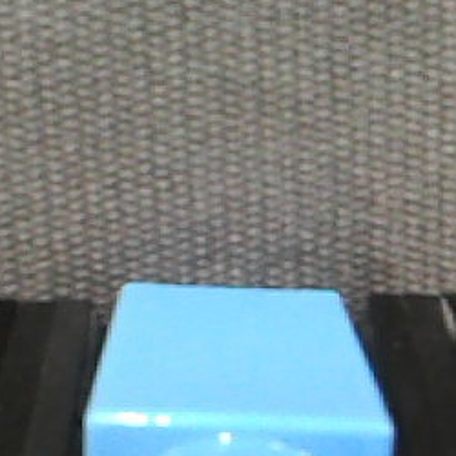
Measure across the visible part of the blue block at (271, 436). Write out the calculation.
Real size ≈ 2.9 cm
Edge pixels: (82, 436), (394, 436)
Apparent size = 394 - 82 = 312 px
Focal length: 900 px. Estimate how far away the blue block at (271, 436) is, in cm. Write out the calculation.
Depth = focal length · real size / apparent size = 900 · 2.9 / 312 = 8.4 cm
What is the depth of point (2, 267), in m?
0.129
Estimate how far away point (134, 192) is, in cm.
12.6
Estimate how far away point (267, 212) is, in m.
0.126
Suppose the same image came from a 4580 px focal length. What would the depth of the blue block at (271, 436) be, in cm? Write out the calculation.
Depth = focal length · real size / apparent size = 4580 · 2.9 / 312 = 42.6 cm
